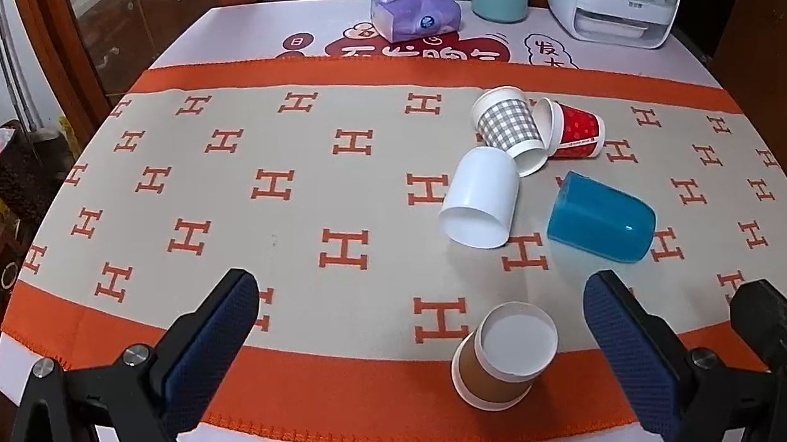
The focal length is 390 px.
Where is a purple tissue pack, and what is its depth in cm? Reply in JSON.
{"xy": [419, 14], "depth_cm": 62.4}
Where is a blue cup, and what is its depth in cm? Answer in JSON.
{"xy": [594, 219], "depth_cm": 33.3}
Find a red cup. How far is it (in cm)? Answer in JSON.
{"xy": [574, 133], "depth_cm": 41.4}
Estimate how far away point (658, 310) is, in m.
0.312
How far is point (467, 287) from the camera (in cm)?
33.8
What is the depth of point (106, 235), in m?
0.345
